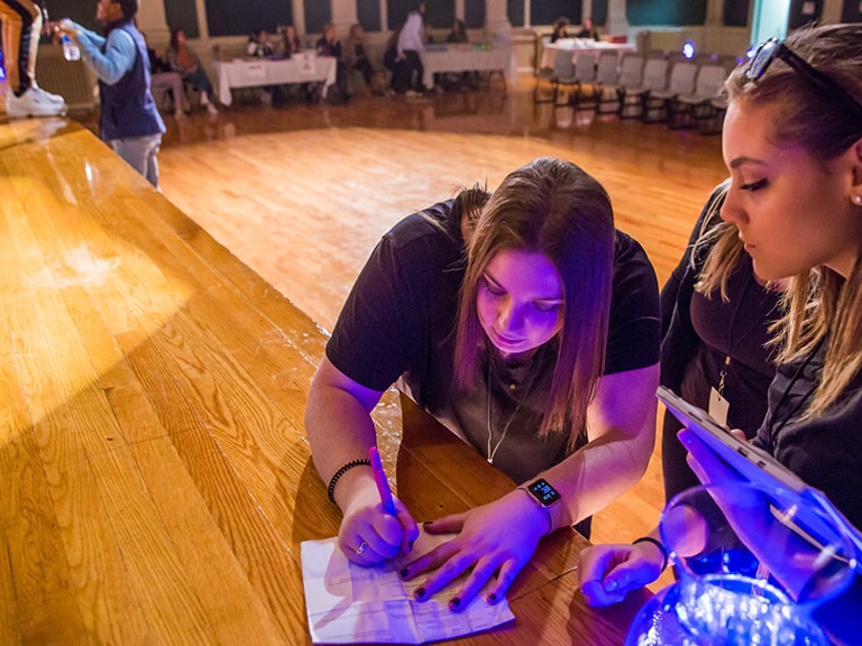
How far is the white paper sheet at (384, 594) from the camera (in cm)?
100.3
